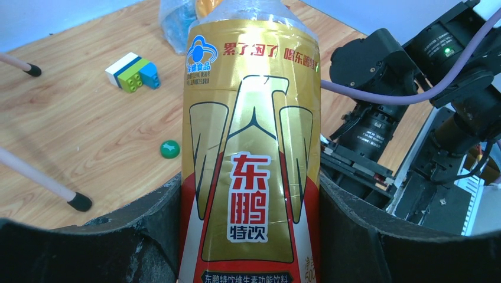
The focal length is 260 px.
approx. length of the yellow label: 8.6cm
the yellow label width estimate: 5.6cm
